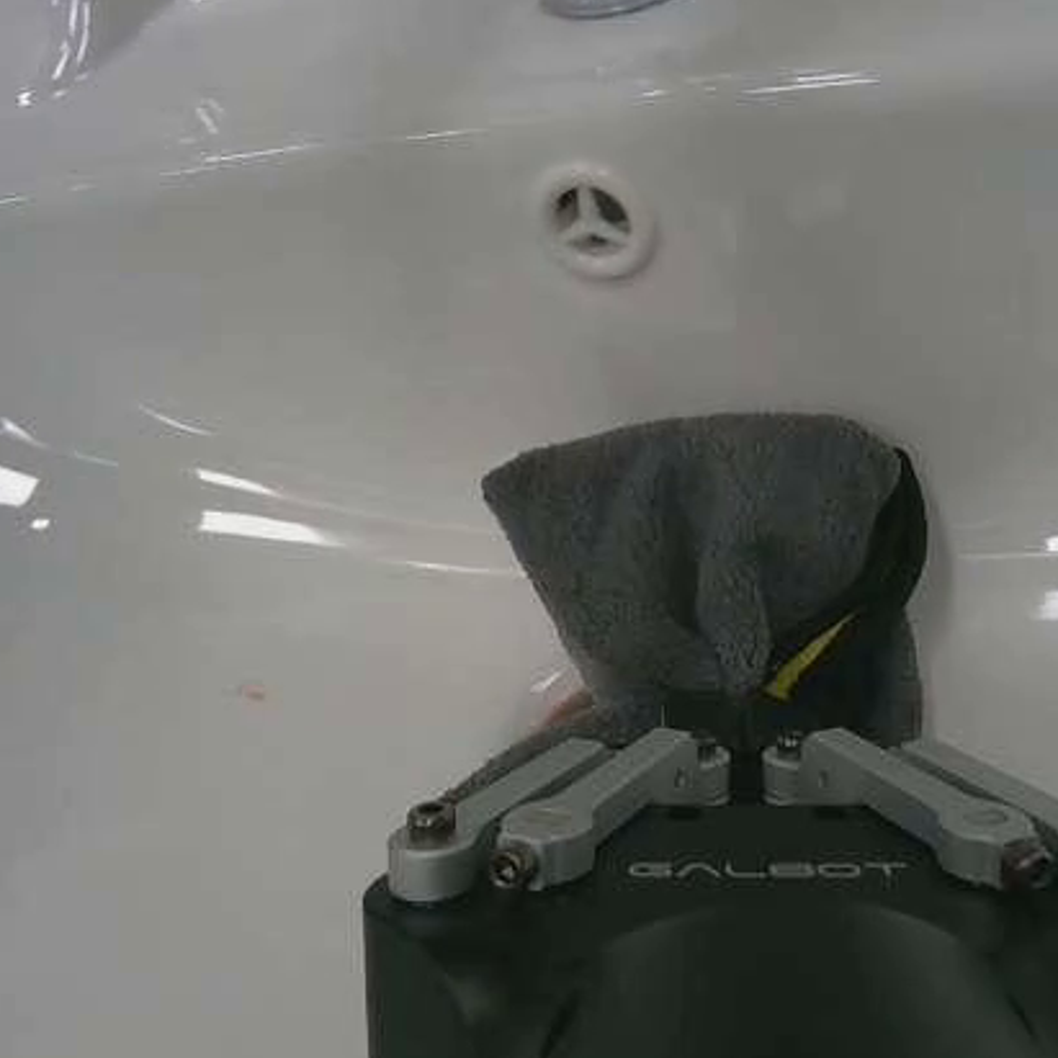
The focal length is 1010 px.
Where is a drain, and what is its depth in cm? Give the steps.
Location: (595, 222)
Edge pixels: (594, 166), (594, 279)
Size in the image = 279 - 166 = 113 px
True size ≈ 2.6 cm
Distance from the camera = focal length * true size / size in the image = 1010 * 2.6 / 113 = 23.2 cm
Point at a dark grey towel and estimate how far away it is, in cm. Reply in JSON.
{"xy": [675, 541], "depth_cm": 20.3}
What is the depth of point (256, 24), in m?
0.296
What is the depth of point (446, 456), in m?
0.286
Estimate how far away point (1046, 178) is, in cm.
19.0
